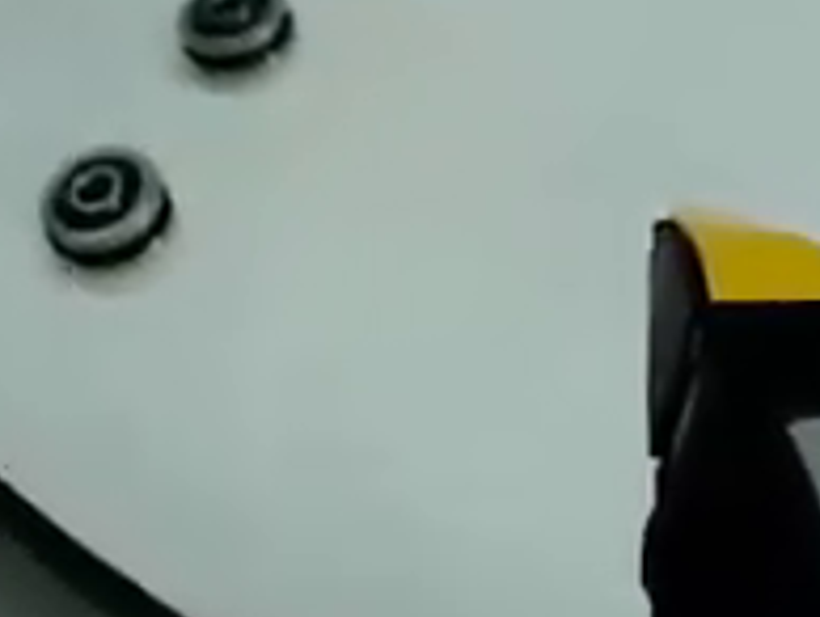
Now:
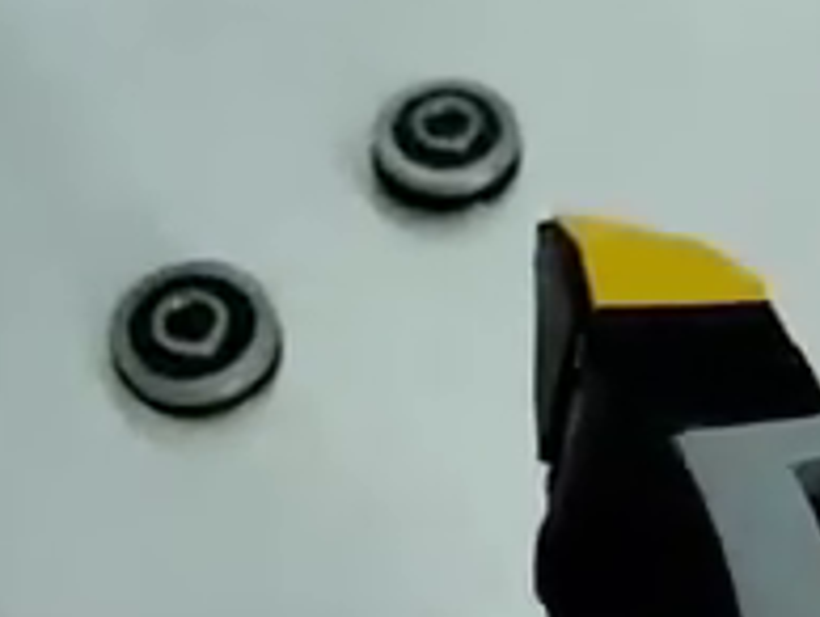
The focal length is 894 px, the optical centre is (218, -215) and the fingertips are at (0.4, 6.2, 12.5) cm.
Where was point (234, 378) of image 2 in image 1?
[138, 220]
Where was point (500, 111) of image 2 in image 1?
out of view
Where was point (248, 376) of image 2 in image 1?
[148, 217]
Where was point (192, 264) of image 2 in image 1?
[88, 151]
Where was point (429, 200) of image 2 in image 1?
[230, 61]
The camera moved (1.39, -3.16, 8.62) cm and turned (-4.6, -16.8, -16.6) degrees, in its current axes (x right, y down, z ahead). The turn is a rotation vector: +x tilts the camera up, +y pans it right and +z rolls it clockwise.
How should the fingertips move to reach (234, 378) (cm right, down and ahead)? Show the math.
In image 1: (138, 220)
Lens distortion: too large to triangulate
Depth by eye ≈ 17.7 cm
Right of the camera ≈ 0.4 cm
Down from the camera ≈ 13.9 cm
From the fingertips = (right, down, depth) − fingertips = (0.4, 13.9, 17.7) − (0.4, 6.2, 12.5) = (0.0, 7.7, 5.2) cm
Would the fingertips close on that exact spot? no
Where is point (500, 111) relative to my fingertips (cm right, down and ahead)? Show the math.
In image 1: out of view, so can't triangulate
Depth by eye ≈ 23.4 cm
Right of the camera ≈ 8.0 cm
Down from the camera ≈ 9.3 cm
From the fingertips = (right, down, depth) − fingertips = (8.0, 9.3, 23.4) − (0.4, 6.2, 12.5) = (7.6, 3.1, 10.9) cm
Would the fingertips close on that exact spot? no
